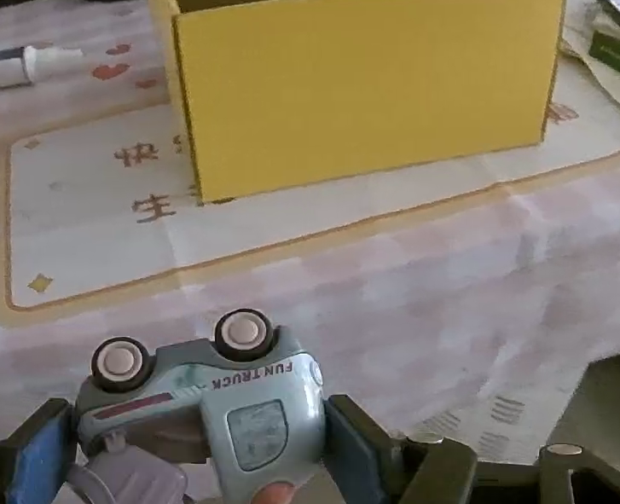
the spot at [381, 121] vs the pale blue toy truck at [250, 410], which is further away spot at [381, 121]
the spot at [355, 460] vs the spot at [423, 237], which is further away spot at [423, 237]
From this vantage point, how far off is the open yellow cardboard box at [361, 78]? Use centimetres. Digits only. 34.2
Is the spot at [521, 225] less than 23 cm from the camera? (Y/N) N
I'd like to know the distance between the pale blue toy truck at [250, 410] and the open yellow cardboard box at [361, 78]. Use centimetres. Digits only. 25.7
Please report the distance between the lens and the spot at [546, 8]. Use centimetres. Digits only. 34.9
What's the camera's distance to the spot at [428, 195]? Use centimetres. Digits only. 37.4
